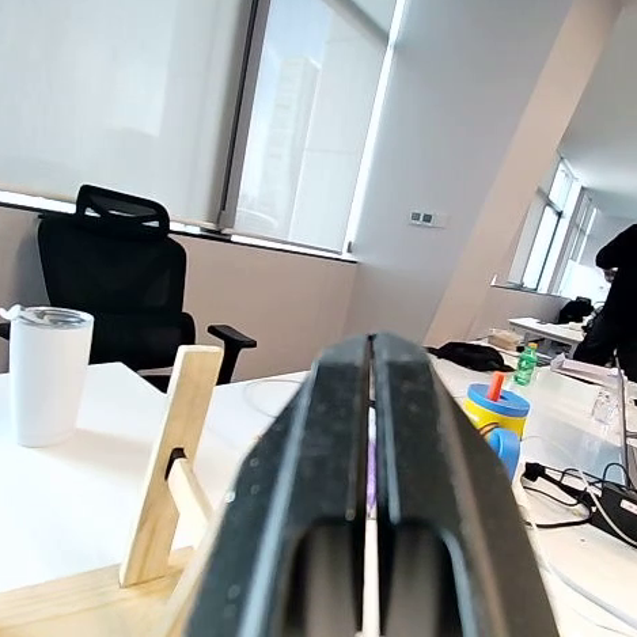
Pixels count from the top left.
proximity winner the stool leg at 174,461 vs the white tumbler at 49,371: the stool leg
